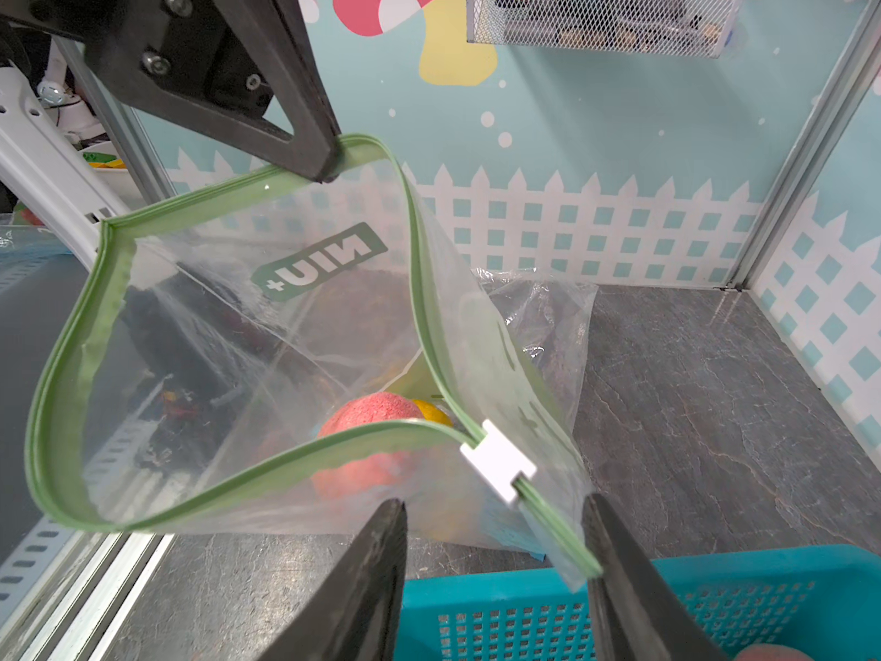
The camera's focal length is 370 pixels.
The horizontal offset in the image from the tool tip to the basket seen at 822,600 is 23.0 cm right.
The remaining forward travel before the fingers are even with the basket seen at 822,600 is 8.8 cm.
